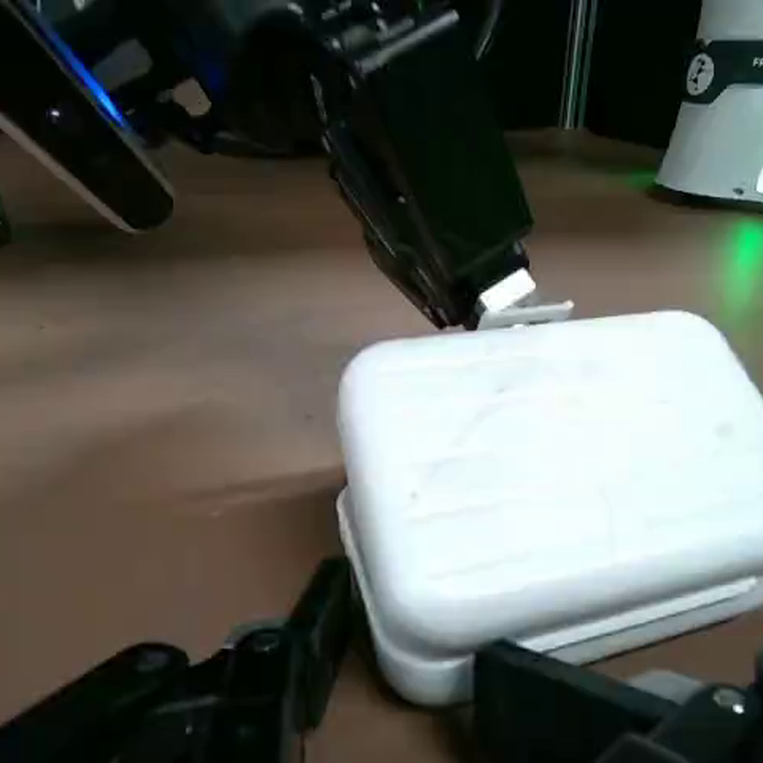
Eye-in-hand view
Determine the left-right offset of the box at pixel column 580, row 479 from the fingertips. For the box at pixel column 580, row 479: 1.4 in to the right.
